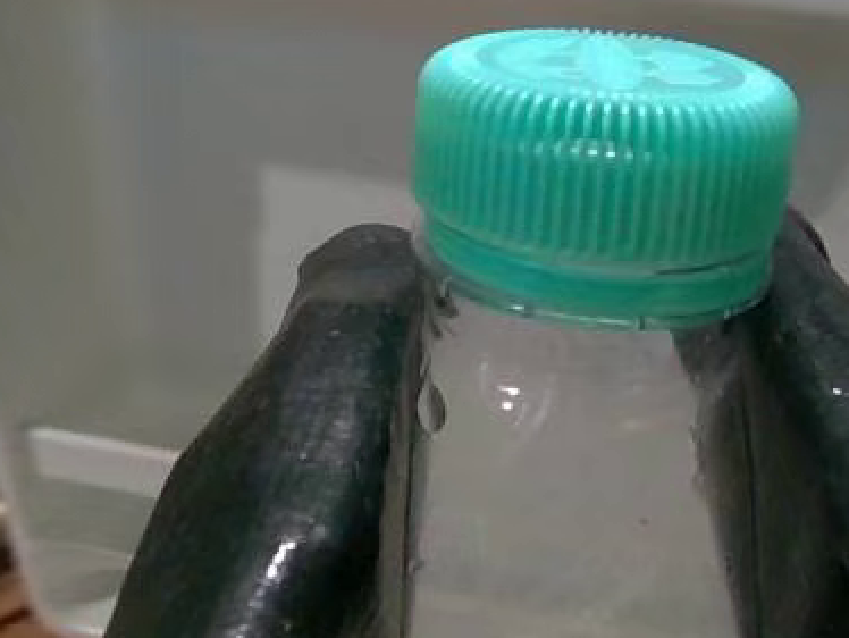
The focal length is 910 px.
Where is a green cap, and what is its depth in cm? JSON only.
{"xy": [602, 173], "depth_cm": 6.5}
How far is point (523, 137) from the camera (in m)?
0.066
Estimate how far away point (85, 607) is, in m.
0.403
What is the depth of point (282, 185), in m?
0.374
